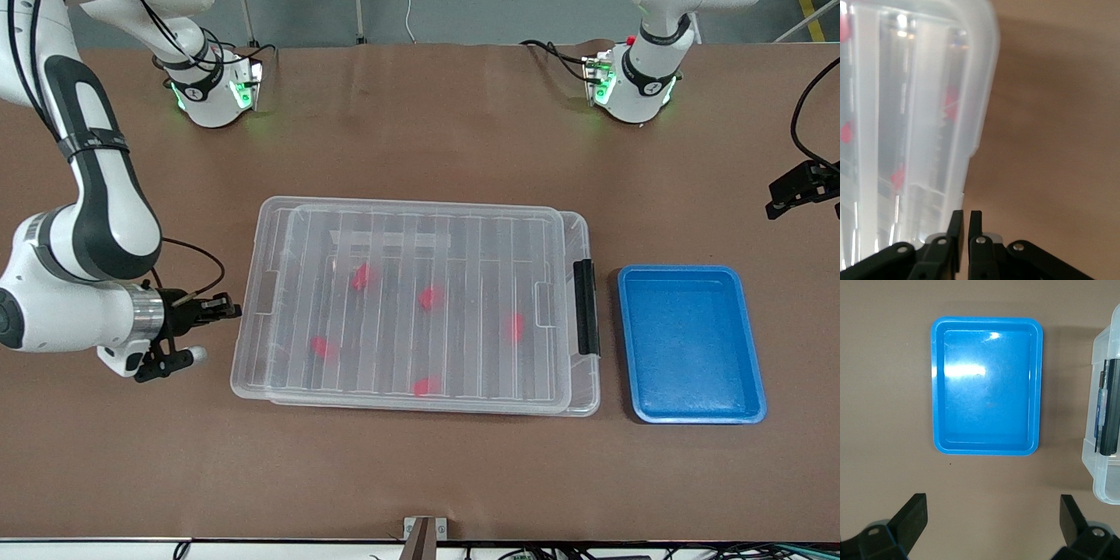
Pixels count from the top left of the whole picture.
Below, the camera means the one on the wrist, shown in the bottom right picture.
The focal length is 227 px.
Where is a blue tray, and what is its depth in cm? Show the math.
Location: (987, 385)
Edge pixels: (984, 454), (987, 317)
Size in pixels = sqrt((987 - 984)**2 + (454 - 317)**2) = 137 px
Actual size ~ 33.1 cm
Distance from the camera = focal length * actual size / size in pixels = 227 * 33.1 / 137 = 54.8 cm
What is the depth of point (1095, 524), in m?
0.11
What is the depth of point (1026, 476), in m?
0.62
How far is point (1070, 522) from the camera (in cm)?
12.4
